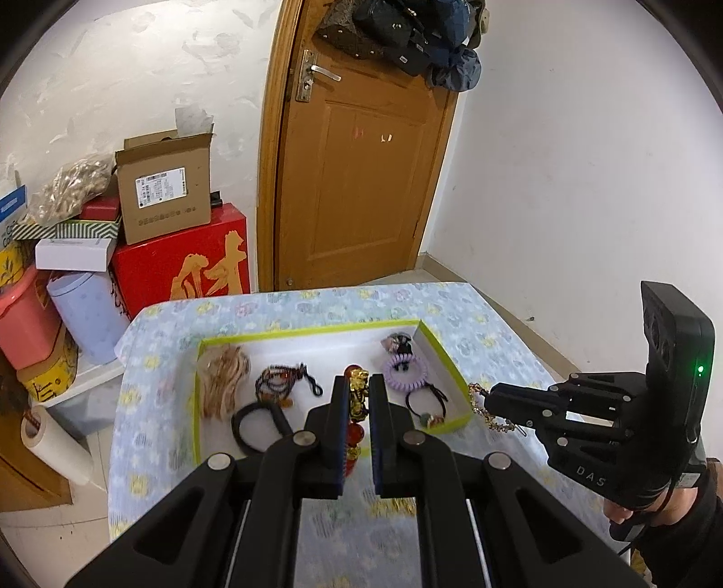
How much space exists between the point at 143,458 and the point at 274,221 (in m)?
0.875

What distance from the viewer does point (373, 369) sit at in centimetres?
32.9

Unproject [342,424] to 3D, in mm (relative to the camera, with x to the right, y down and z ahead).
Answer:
(-5, 38, 88)

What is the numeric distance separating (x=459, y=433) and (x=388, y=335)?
6.11 inches

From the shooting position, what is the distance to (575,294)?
37.64 inches

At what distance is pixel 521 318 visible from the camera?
4.015 ft

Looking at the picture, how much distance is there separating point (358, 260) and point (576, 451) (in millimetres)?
1240

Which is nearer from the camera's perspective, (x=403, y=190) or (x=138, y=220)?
(x=138, y=220)

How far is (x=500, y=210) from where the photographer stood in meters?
1.154

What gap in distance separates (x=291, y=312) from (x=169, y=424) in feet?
0.745

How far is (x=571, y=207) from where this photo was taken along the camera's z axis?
0.856m

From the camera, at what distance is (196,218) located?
2.000 ft

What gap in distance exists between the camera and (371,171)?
1023 millimetres

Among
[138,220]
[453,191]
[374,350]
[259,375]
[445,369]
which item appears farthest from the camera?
[453,191]

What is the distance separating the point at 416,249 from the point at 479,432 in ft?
4.527

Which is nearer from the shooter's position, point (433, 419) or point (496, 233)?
point (433, 419)

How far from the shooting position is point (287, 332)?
31.3 centimetres

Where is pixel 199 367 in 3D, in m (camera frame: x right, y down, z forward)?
(-0.152, 0.055, 0.233)

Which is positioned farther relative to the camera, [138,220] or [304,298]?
[138,220]

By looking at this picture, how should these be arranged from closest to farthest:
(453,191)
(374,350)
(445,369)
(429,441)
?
(429,441)
(445,369)
(374,350)
(453,191)

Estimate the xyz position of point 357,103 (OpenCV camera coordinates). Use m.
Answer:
(0.001, -0.729, 0.781)

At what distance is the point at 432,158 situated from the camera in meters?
1.192

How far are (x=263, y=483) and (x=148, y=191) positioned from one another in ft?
2.335
